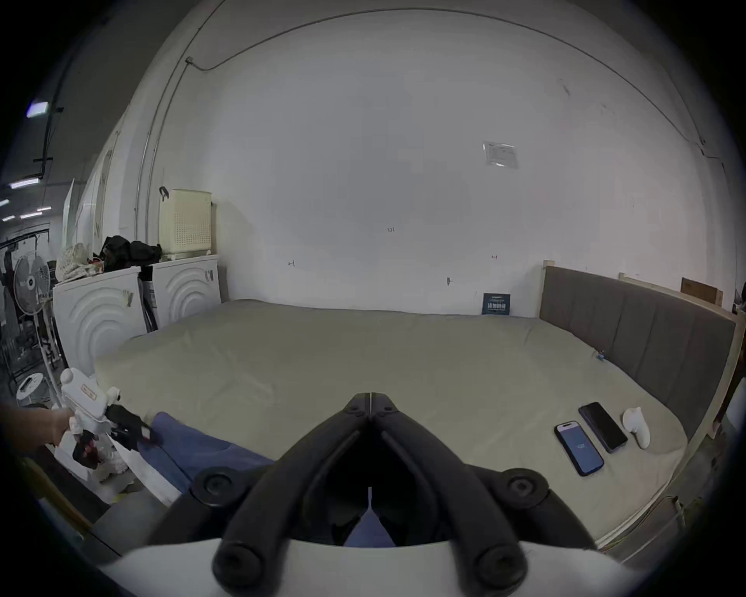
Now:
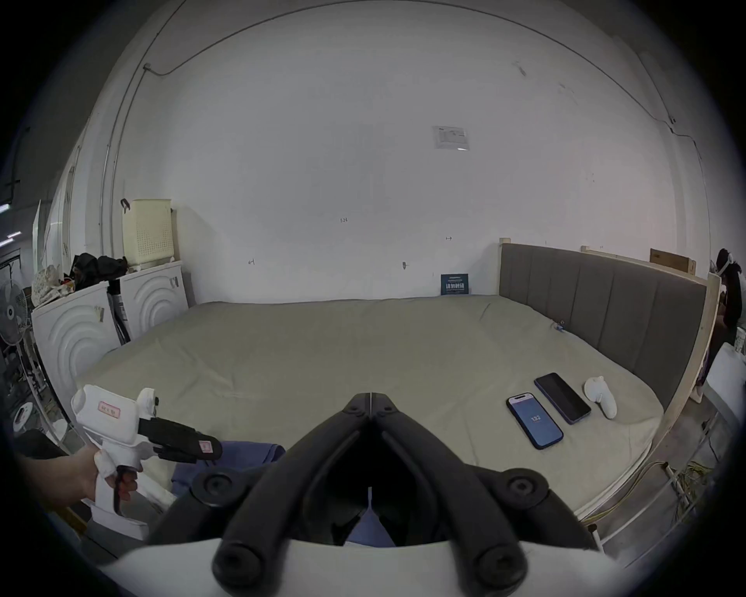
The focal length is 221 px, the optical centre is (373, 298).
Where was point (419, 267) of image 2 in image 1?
[463, 284]
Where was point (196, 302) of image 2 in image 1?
[230, 297]
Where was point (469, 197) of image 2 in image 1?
[516, 217]
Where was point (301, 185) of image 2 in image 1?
[348, 191]
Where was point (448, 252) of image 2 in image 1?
[492, 271]
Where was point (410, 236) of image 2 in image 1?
[456, 252]
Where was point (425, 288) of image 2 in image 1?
[467, 305]
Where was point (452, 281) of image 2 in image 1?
[494, 300]
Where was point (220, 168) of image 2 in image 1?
[264, 166]
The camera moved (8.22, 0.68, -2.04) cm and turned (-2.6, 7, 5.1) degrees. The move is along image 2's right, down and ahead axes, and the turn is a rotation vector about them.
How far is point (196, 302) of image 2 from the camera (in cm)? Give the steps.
Match in image 1: (230, 297)
Lens distortion: too large to triangulate
Depth ≈ 137.8 cm
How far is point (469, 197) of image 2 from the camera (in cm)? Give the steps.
Match in image 1: (516, 217)
Lens distortion: too large to triangulate
Depth ≈ 114.7 cm
